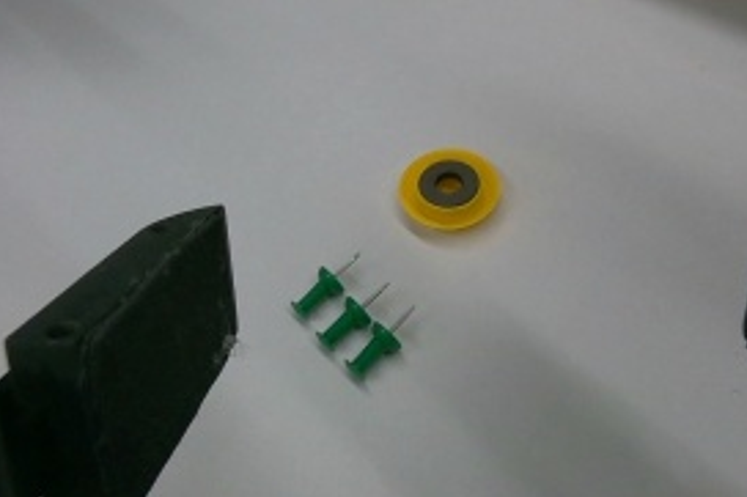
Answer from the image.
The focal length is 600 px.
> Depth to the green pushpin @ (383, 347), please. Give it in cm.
That's 15 cm.
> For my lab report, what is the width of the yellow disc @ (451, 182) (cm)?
It's about 3 cm across.
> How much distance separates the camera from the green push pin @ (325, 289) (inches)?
About 6 in.
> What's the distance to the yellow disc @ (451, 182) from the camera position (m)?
About 0.17 m from the camera.
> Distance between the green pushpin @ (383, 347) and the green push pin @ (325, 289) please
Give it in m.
Roughly 0.02 m.
